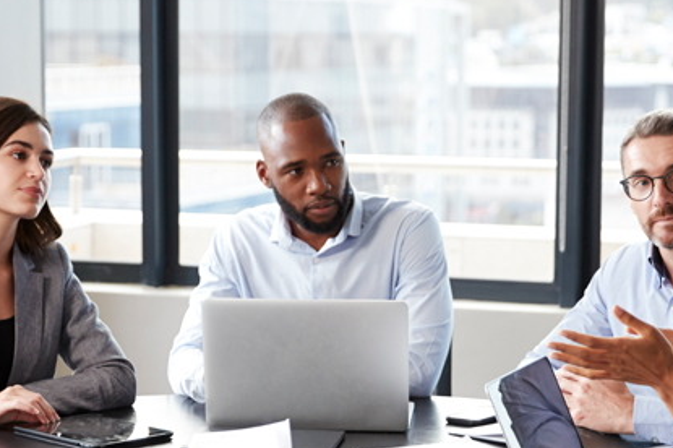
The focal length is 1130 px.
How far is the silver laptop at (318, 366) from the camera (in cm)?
204.1
